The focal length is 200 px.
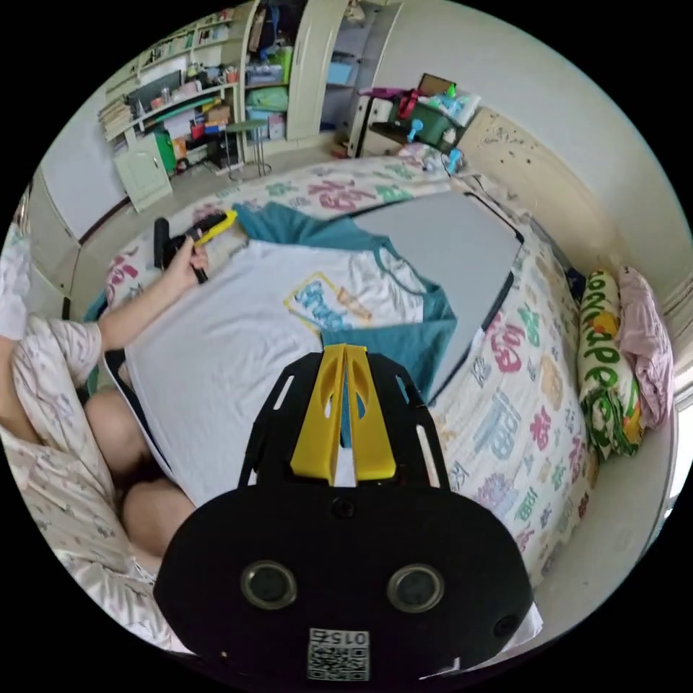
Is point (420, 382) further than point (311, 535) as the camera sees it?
Yes

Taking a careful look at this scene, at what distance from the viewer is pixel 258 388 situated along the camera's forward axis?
12.32 inches

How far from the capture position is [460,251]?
0.54 metres

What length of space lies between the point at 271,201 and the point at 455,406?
73.4 centimetres

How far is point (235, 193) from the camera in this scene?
19.78 inches

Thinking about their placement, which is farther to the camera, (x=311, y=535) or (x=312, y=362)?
(x=312, y=362)

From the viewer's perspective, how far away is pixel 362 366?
103mm

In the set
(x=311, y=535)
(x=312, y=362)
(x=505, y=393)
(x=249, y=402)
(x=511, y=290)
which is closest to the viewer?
(x=311, y=535)

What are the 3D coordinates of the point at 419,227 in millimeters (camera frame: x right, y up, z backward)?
(222, 393, -546)

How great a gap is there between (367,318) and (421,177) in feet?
3.13

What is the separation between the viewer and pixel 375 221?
515mm

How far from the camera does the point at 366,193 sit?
1.939 feet

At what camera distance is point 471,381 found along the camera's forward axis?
0.40 meters

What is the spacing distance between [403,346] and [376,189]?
0.64 m

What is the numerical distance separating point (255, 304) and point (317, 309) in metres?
0.12

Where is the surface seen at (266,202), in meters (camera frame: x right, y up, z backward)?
(-0.251, 0.460, -0.497)

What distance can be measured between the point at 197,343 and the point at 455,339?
1.725 ft

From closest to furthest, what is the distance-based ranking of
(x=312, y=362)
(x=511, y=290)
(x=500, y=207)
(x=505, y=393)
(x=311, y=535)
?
1. (x=311, y=535)
2. (x=312, y=362)
3. (x=505, y=393)
4. (x=511, y=290)
5. (x=500, y=207)

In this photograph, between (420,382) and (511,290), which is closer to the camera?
(420,382)

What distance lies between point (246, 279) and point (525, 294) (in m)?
0.91

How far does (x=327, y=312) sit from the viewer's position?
0.38 metres

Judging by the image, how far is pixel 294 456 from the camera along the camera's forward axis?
6.3 centimetres

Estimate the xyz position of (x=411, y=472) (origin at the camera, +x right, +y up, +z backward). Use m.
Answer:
(0.021, -0.038, -0.058)
